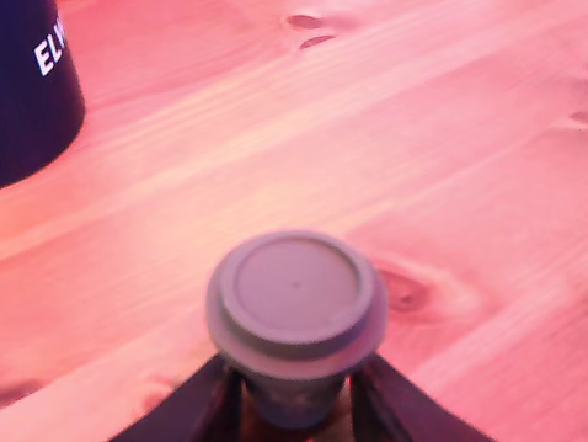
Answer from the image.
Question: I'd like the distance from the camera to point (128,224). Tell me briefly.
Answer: Looks like 17.2 cm.

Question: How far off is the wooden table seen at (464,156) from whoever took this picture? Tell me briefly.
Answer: 19.9 cm from the camera.

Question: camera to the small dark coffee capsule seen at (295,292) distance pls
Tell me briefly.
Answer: Depth: 10.7 cm.

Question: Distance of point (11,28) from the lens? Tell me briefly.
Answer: 15.7 cm from the camera.

